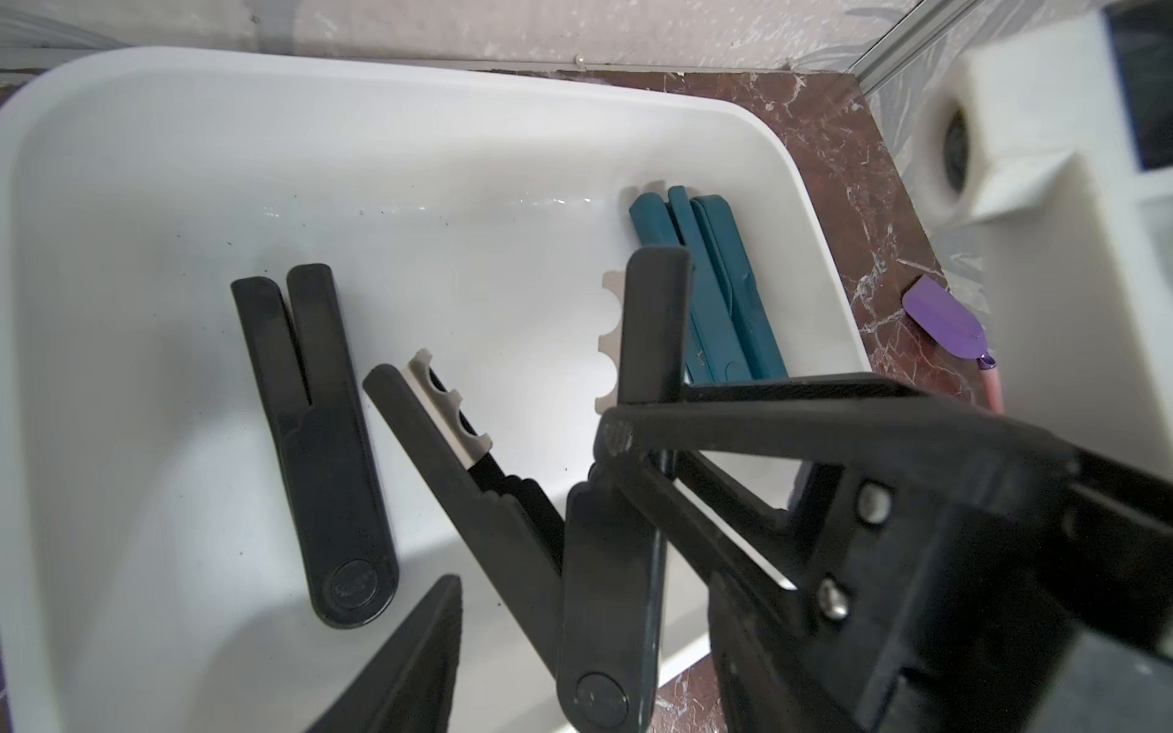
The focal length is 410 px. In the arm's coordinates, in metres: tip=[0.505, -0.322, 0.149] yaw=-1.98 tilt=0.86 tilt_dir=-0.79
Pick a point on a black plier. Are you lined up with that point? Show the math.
Black plier: at (609, 572)
Where the gripper would land if lowered straight down: (558, 584)
Gap right in the picture ≈ 0.010 m
Gap up in the picture ≈ 0.003 m
Picture right, in the arm's axes = (cos(yaw), sin(yaw)) = (cos(-1.98), sin(-1.98)) = (-0.398, -0.917)
Picture up, in the arm's axes = (-sin(yaw), cos(yaw)) = (0.917, -0.398)
Move = gap right × picture right + gap up × picture up = 0.010 × (-0.398, -0.917) + 0.003 × (0.917, -0.398) = (-0.001, -0.010) m
New position = tip + move = (0.505, -0.322) + (-0.001, -0.010) = (0.504, -0.332) m
Length of the move = √((-0.001)² + (-0.010)²) = 0.010 m
Lined up (within 0.02 m)? 0.010 < 0.02, so yes
